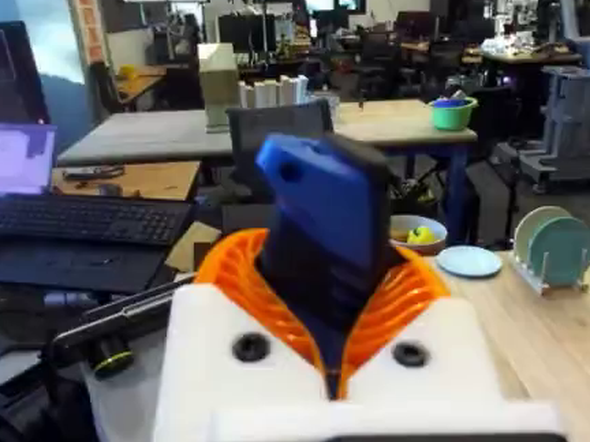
Q: Range to the surface at 8,38 in cm? No need to be exact. Don't use digits.
A: one hundred sixty-five centimetres
Q: Camera distance of the surface at 414,104 in cm? No need to be exact. Don't use digits.
A: two hundred ninety-eight centimetres
Q: Identify whichever of the surface at 11,347 and the surface at 74,152 lies farther from the camera.
A: the surface at 74,152
Q: What distance is the surface at 176,262 from the camera at in cm? No need to be exact. Don't use digits.
A: one hundred seventeen centimetres
Q: How far from the camera would you say the surface at 220,37 is in cm? No need to be exact. Don't use digits.
A: four hundred seventy centimetres
Q: Depth of the surface at 75,68 from the viewer in cm? No need to be exact. Don't use digits.
A: two hundred eighty-three centimetres
Q: Estimate the real-world distance between the surface at 220,37 and the surface at 176,262. Report lengths in cm. No need to be exact. Don't use digits.
A: four hundred centimetres
